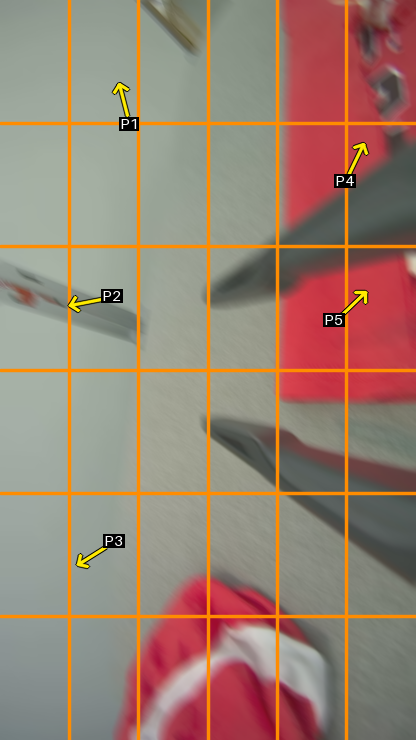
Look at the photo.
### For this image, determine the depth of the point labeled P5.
Approx. 15.3 centimetres.

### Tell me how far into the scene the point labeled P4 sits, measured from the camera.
Approx. 17.6 centimetres.

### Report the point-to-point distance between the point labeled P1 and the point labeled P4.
Approx. 86.5 centimetres.

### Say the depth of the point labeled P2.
Approx. 59.5 centimetres.

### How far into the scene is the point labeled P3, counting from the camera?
Approx. 56.2 centimetres.

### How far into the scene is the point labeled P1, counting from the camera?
Approx. 70.8 centimetres.

